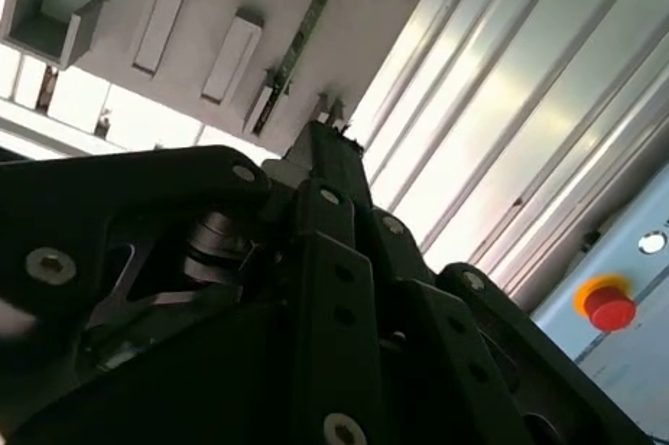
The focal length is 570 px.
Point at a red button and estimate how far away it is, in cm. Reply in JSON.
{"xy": [609, 308], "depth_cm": 36.7}
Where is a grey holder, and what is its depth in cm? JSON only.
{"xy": [59, 42], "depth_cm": 31.6}
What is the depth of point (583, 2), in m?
0.326
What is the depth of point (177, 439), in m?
0.062
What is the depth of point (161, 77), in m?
0.346
